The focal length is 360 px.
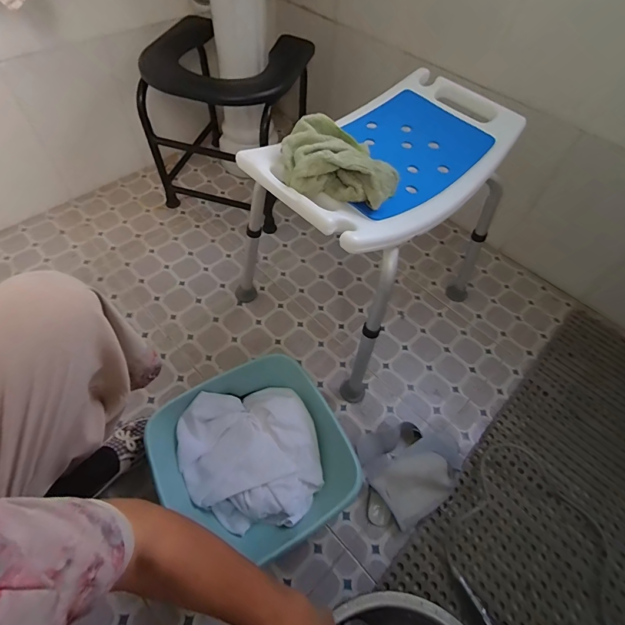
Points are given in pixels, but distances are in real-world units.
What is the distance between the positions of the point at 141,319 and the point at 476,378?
835 mm

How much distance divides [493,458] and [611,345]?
541mm

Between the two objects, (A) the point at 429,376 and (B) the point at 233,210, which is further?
(B) the point at 233,210

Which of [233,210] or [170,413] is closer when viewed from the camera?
[170,413]

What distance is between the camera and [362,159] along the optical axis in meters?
0.52

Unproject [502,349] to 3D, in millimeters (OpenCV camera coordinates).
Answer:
(494, 97, 946)

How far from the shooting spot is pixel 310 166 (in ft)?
1.68

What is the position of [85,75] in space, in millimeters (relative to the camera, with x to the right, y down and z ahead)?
(-610, -639, 981)

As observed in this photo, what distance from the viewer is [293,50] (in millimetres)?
953

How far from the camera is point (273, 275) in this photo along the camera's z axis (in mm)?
1032

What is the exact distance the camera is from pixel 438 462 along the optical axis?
0.71 meters

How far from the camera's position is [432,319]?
3.242 feet

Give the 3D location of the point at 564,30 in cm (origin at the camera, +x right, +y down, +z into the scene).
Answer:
(49.9, -55.9, 72.4)

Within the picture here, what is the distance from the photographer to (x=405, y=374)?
0.88 metres

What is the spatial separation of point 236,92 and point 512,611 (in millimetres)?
1198

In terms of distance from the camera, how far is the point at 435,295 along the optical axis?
101.1 centimetres

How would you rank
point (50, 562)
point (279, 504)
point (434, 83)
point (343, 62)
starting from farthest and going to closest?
point (343, 62), point (434, 83), point (279, 504), point (50, 562)

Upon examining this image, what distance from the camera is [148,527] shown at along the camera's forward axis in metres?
0.34

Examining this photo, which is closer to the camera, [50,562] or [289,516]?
[50,562]

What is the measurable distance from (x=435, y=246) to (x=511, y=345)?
1.215 ft

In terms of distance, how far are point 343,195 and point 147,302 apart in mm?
639

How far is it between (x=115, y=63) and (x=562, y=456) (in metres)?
1.50

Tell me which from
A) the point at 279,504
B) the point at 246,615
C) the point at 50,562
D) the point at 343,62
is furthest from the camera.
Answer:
the point at 343,62
